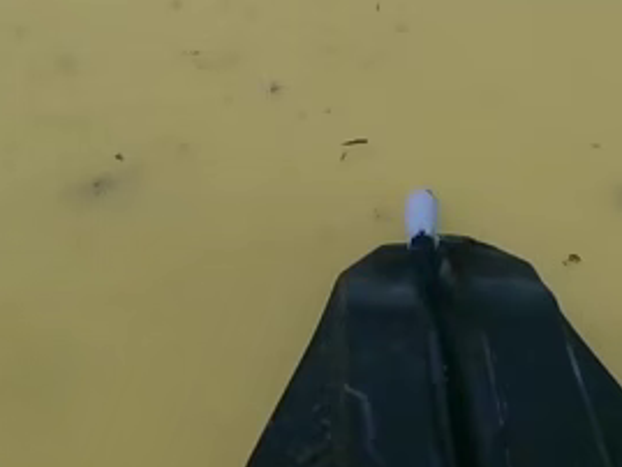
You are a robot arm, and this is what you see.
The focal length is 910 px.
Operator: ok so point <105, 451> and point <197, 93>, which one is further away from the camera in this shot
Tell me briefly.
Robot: Point <197, 93>, I'd say.
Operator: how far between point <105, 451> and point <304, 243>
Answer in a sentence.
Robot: The distance is about 32 mm.
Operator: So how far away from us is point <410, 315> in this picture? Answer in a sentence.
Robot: I'd estimate 81 mm.
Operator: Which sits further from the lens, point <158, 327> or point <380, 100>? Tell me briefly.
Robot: Point <380, 100>, I'd say.
